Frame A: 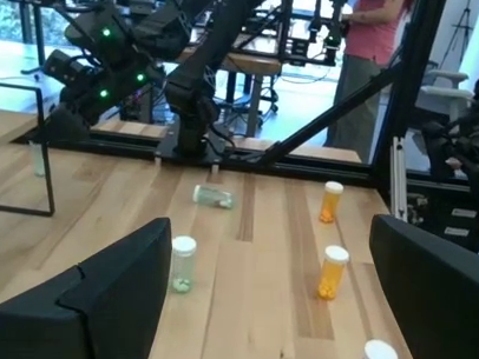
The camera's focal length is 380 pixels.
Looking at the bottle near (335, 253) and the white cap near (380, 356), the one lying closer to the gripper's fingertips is the white cap.
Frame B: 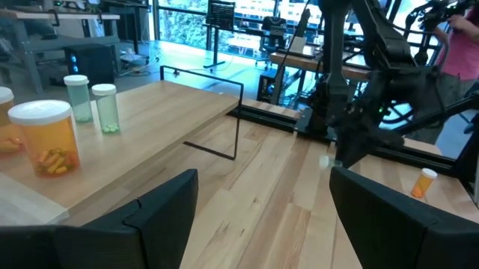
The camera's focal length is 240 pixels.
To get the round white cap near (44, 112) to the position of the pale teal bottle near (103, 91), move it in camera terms 9 millimeters right, 34 millimeters up and 78 millimeters forward.
